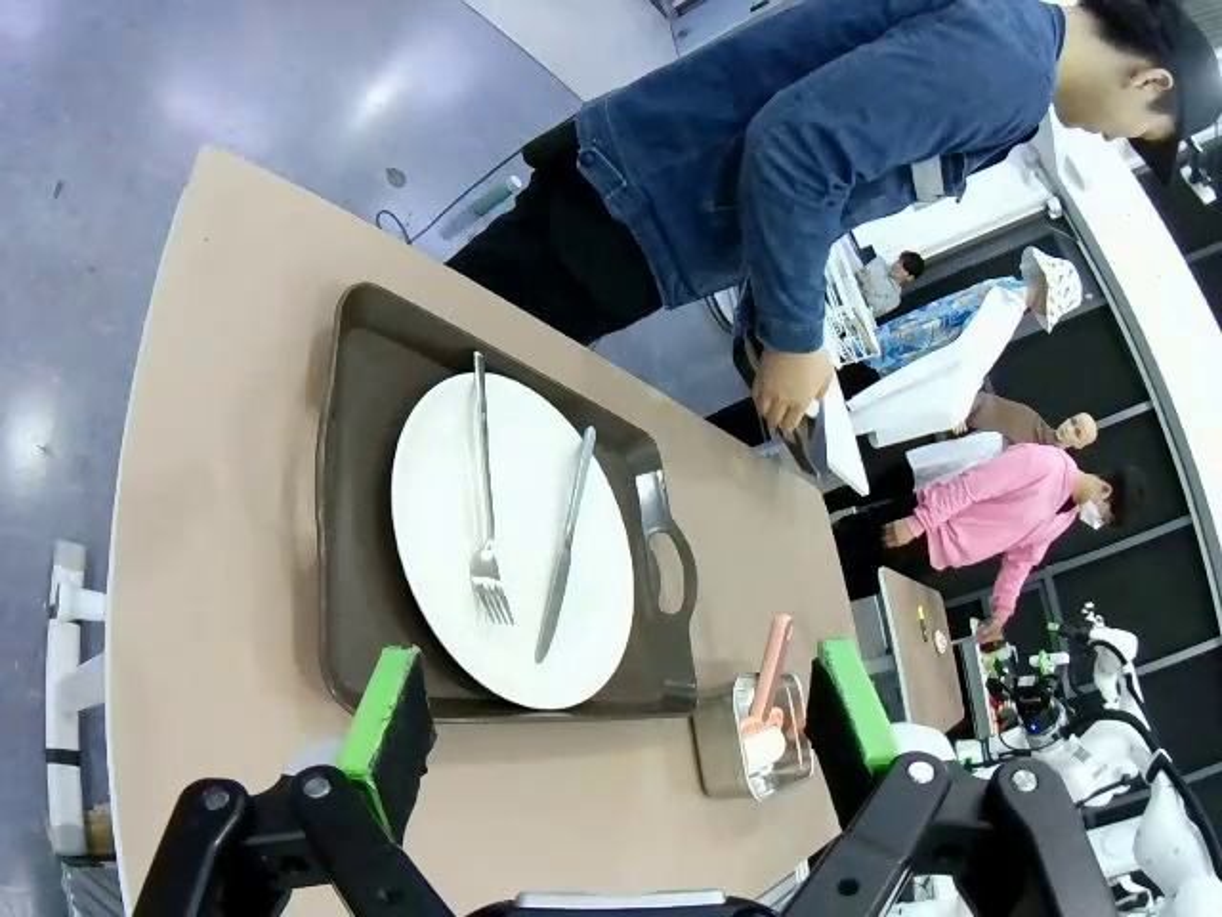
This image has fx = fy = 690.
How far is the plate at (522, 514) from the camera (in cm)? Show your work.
Physical span ~ 25.1 cm
Edges: (446, 379), (576, 703)
Span in the image = sqrt((576 - 446)**2 + (703 - 379)**2) = 349 px
Distance from the camera = focal length * physical span / span in the image = 690 * 25.1 / 349 = 49.6 cm
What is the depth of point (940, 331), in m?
1.877
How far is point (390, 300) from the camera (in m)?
0.453
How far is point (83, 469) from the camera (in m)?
1.042
